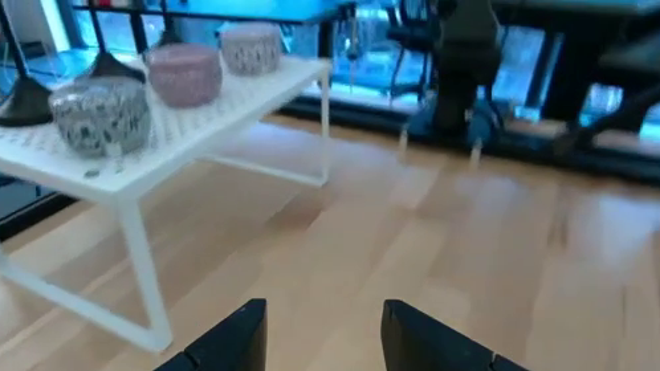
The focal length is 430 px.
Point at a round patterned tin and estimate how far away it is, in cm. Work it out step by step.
Position in the image: (101, 110)
Endpoints: (57, 126), (148, 106)
Apparent size = √((148 − 57)² + (126 − 106)²) = 93 px
Actual size ≈ 5.8 cm
Depth = focal length × actual size / apparent size = 430 × 5.8 / 93 = 26.8 cm
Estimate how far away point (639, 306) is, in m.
0.376
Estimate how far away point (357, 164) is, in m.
0.608
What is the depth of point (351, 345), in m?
0.351
